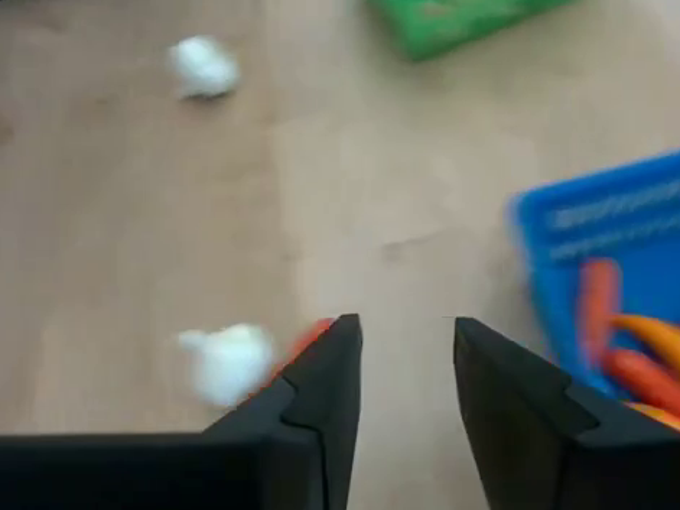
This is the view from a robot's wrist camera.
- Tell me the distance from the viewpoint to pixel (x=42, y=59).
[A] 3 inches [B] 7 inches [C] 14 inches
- C
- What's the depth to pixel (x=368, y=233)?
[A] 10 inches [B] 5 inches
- A
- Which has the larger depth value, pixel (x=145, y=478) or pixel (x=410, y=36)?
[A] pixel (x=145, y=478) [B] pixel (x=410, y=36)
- B
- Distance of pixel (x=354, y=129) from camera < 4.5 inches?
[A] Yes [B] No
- B
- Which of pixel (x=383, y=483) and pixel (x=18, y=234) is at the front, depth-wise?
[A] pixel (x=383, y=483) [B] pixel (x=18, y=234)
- A
